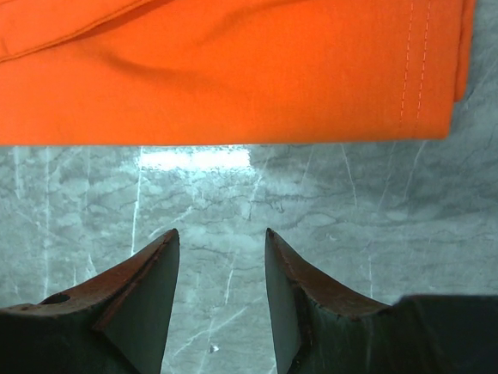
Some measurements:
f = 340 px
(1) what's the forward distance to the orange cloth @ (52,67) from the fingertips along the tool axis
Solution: 10.3 cm
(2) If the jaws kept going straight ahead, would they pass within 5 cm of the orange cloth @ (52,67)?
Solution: no
